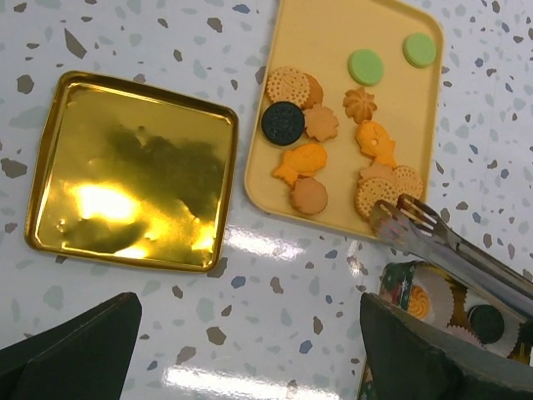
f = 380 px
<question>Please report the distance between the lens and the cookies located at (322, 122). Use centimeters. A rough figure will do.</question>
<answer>about 42 cm</answer>
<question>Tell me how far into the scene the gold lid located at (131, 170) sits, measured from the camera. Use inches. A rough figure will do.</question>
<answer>about 15 in</answer>
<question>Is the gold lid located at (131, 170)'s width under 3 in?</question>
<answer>no</answer>
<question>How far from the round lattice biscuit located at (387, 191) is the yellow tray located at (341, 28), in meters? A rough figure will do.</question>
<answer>about 0.21 m</answer>
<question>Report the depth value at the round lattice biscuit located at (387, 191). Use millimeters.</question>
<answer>about 435 mm</answer>
